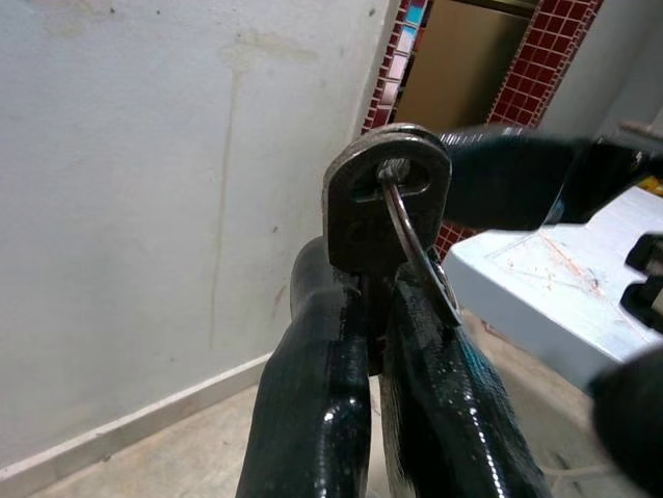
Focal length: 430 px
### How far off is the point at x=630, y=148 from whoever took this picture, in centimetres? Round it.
11 centimetres

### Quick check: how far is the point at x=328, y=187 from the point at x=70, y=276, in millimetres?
647 millimetres

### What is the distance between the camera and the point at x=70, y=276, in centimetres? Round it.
60 centimetres

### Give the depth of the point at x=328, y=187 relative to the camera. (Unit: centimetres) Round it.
8 centimetres

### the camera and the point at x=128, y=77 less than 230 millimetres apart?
no

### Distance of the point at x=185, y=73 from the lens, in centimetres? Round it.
57 centimetres

